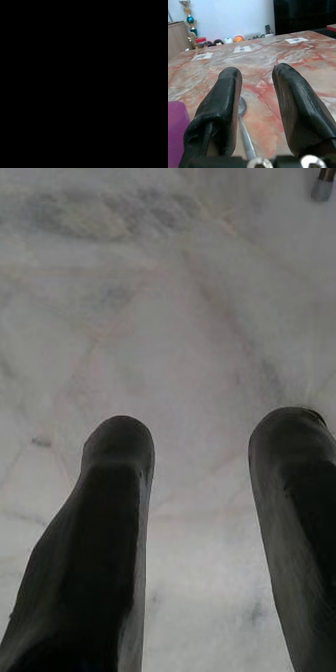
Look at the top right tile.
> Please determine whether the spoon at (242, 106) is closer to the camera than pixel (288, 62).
Yes.
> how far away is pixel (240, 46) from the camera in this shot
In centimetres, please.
The depth is 83 cm.
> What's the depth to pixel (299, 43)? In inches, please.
I'd say 28 in.
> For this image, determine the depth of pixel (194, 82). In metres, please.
Roughly 0.48 m.
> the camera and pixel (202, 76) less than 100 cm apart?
Yes.
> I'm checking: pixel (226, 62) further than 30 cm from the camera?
Yes.
